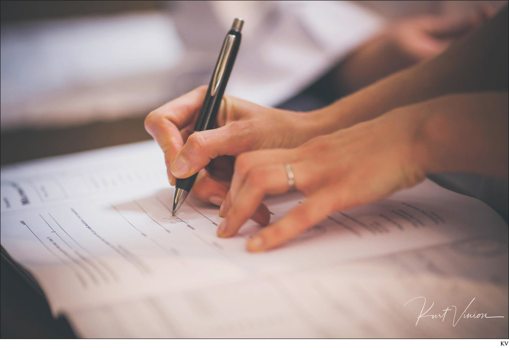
Of point (419, 160) and the pen at (212, 101), the more remote from the camera is the pen at (212, 101).
The distance from the camera to the silver pen clip at (224, 56) comes out to 33.1cm.
The range from the camera to point (366, 135) is 27.0cm.
